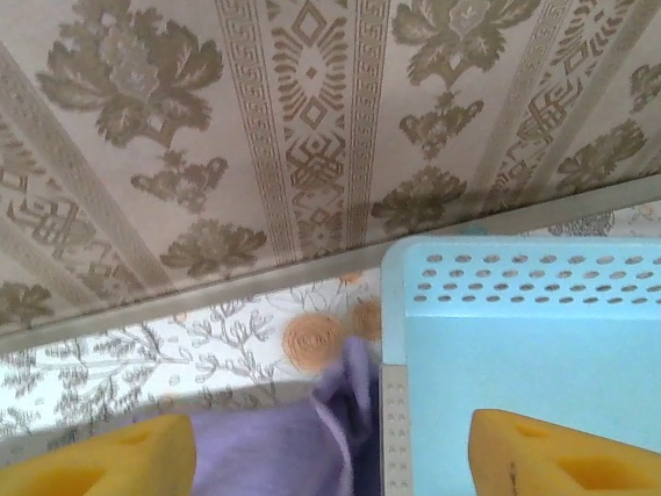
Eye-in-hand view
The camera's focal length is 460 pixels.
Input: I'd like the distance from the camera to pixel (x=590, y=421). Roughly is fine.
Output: 260 mm
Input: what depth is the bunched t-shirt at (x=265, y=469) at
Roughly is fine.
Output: 247 mm
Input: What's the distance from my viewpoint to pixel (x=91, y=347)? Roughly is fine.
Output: 287 mm
